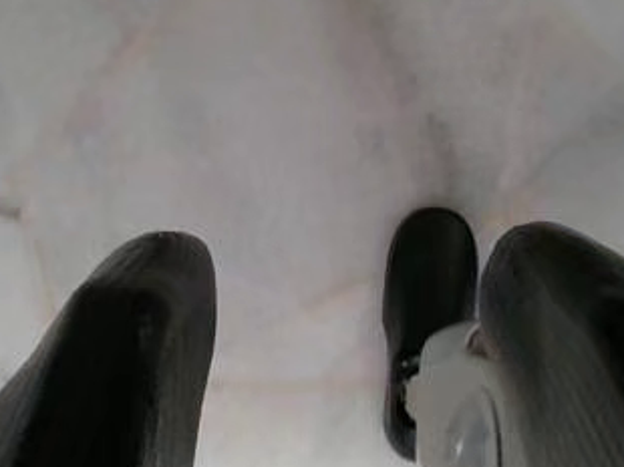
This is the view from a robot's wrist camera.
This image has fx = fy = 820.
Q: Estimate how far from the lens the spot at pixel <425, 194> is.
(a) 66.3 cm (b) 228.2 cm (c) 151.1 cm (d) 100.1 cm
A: a
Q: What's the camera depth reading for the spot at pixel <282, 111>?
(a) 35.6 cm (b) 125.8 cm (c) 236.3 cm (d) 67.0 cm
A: d
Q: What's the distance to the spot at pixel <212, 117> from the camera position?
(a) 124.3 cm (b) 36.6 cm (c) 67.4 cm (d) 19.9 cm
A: c
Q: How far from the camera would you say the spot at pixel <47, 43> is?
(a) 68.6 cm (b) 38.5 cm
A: a
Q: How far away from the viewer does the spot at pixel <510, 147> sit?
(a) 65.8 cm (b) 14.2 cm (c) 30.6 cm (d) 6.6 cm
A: a
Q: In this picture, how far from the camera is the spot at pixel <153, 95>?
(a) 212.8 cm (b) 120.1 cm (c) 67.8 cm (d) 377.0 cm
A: c
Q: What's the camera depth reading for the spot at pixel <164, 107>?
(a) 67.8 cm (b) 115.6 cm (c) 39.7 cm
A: a
